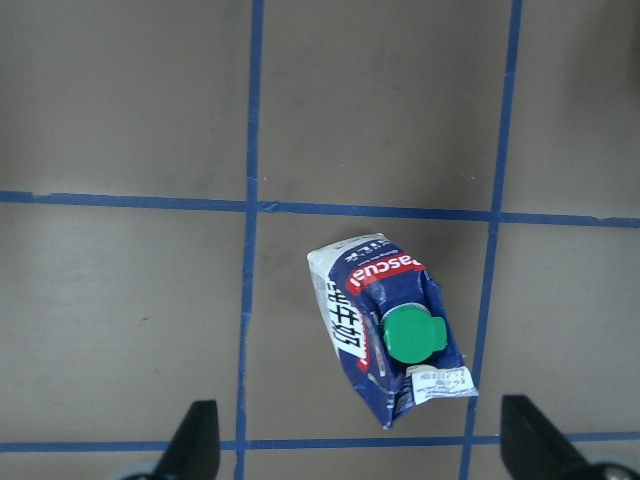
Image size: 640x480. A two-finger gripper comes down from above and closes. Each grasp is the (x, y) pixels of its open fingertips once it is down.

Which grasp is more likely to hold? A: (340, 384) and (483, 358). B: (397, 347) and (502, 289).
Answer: A

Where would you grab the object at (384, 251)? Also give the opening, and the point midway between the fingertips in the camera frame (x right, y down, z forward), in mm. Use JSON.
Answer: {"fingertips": [[333, 350], [475, 313]], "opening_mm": 89, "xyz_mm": [50, 54, 277]}

